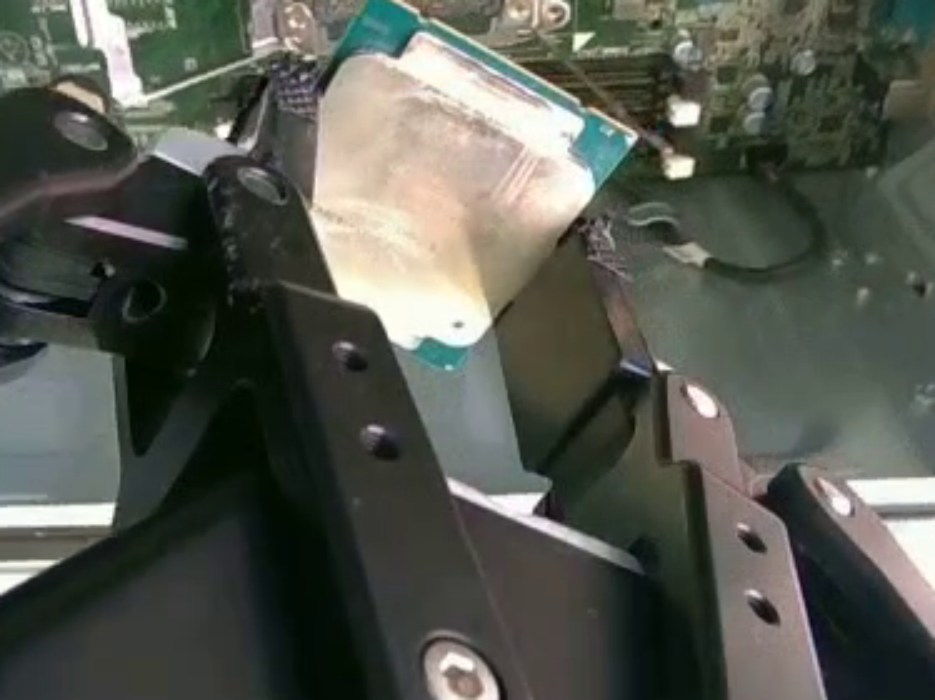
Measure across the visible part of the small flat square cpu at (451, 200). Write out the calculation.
Real span ≈ 4.0 cm
Edges: (316, 124), (547, 255)
Apparent span = √((547 - 316)² + (255 - 124)²) = 266 px
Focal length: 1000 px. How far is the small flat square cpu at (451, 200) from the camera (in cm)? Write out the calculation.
Depth = focal length × real span / apparent span = 1000 × 4.0 / 266 = 15.0 cm
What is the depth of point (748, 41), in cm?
31.8
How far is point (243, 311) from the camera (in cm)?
9.2
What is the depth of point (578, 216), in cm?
15.0
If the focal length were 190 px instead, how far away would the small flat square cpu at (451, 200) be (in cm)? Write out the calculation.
Depth = focal length × real span / apparent span = 190 × 4.0 / 266 = 2.9 cm
